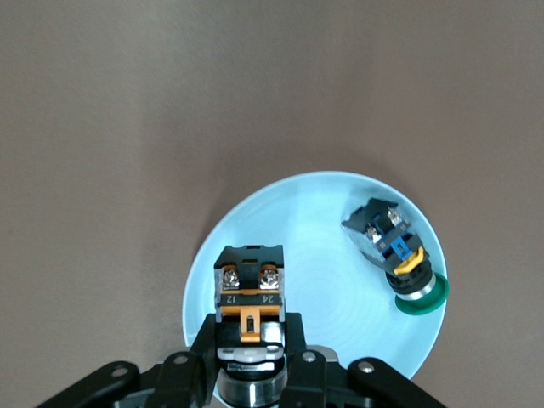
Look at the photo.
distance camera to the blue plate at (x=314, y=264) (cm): 23.2
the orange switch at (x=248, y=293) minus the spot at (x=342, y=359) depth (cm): -11.5
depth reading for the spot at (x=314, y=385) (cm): 9.6
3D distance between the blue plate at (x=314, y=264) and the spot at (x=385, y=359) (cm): 10.0
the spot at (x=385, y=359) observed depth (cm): 25.5
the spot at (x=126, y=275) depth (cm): 21.3
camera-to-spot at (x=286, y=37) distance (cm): 20.5
